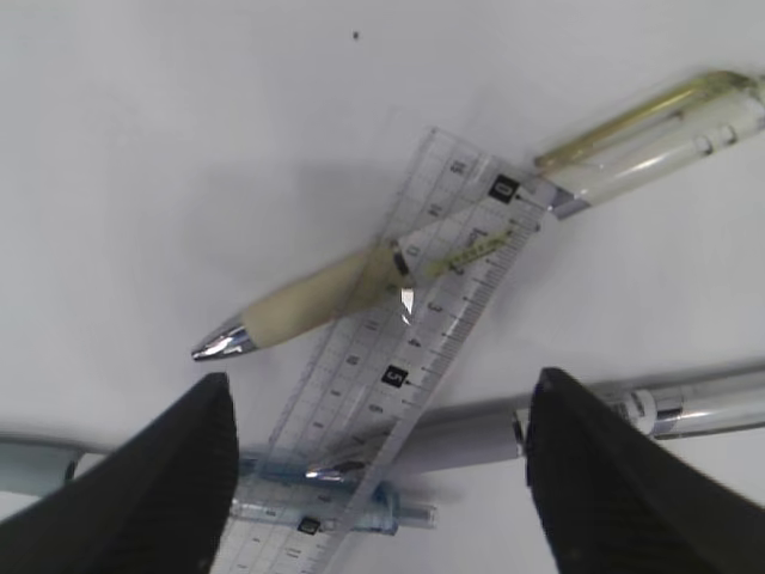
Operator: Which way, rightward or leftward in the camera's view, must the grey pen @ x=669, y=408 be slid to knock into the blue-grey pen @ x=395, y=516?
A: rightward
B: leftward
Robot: B: leftward
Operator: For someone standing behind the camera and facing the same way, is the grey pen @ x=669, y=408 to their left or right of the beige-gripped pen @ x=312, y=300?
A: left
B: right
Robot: B: right
